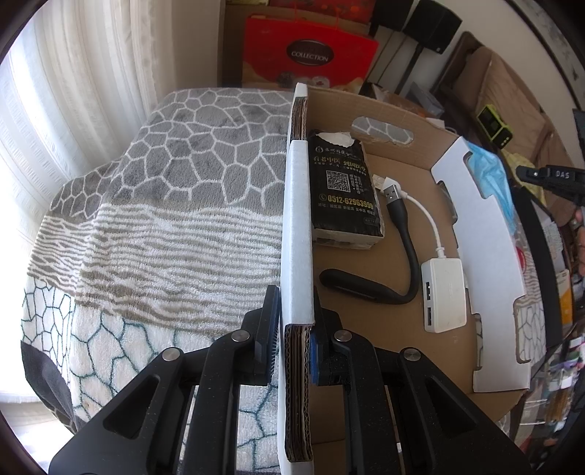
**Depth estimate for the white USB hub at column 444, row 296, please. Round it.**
I'd say 13 cm.

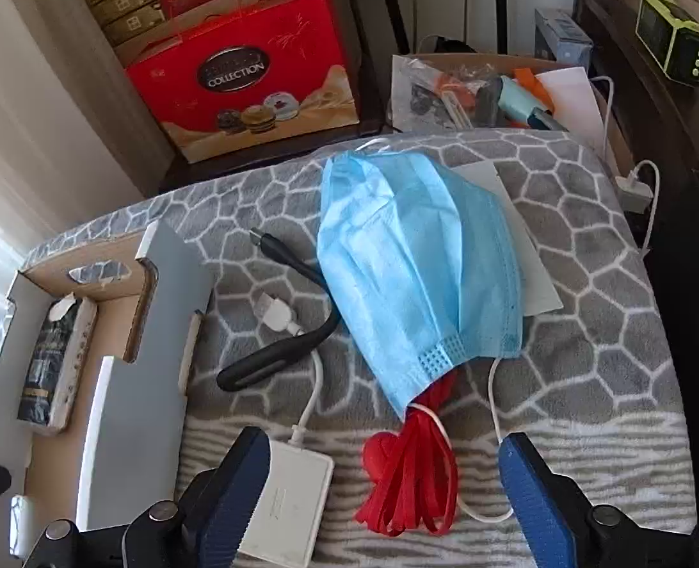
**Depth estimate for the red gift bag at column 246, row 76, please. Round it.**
I'd say 53 cm.

